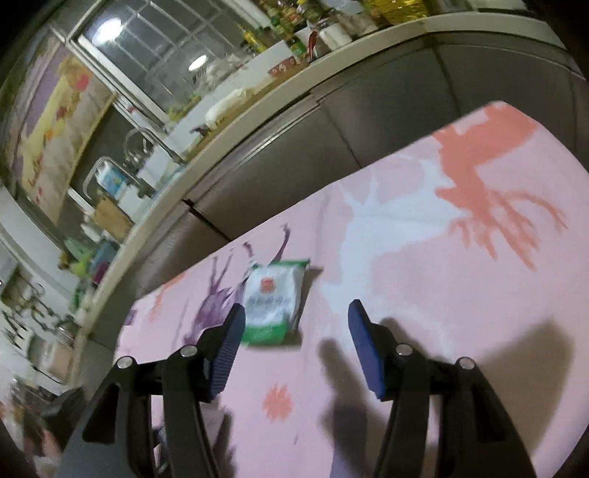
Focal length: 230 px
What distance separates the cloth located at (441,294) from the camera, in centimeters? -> 12.4 centimeters.
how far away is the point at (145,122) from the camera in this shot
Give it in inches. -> 29.5 inches from the camera.
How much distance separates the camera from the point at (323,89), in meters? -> I'd estimate 0.384 meters.
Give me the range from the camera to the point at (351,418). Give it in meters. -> Roughly 0.113 meters.
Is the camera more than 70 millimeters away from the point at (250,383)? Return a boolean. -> true
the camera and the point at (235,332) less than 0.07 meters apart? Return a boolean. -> false
